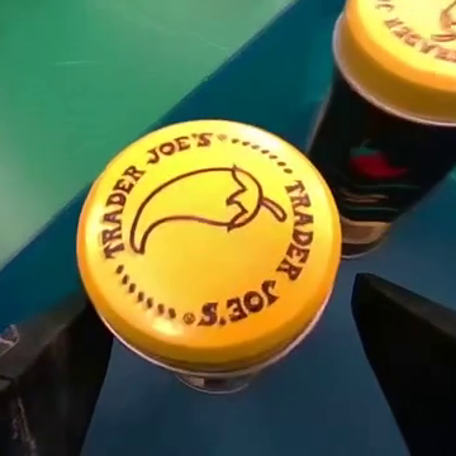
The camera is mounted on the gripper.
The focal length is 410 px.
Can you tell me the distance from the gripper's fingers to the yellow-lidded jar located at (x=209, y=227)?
1.6in

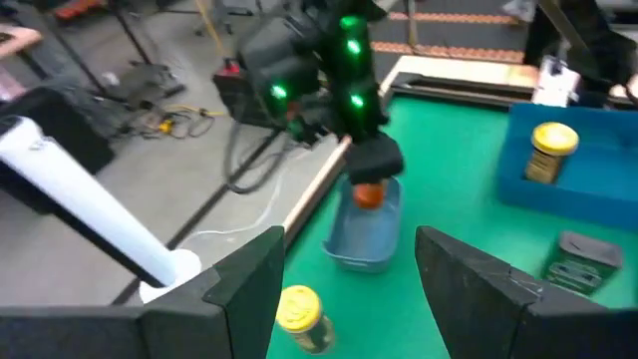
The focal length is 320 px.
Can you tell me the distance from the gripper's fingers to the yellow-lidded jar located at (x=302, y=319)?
10.6in

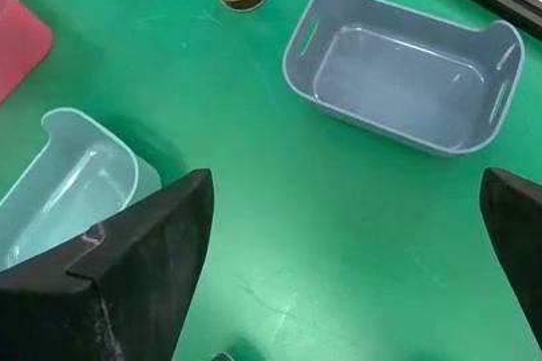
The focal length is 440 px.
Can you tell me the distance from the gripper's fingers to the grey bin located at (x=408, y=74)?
10.4in

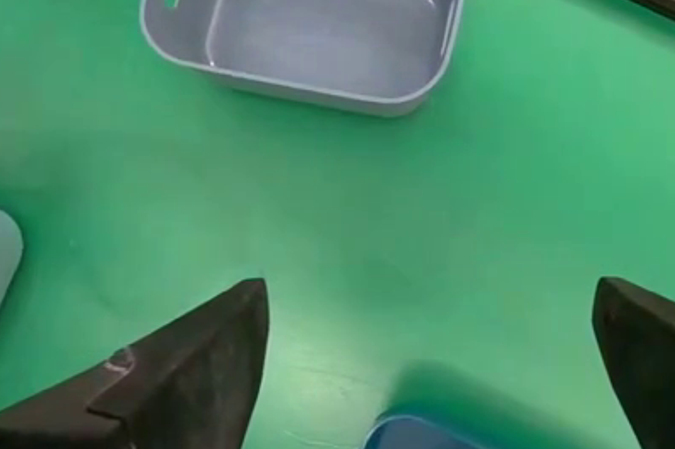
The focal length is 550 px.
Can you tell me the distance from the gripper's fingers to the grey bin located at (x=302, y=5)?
10.7in

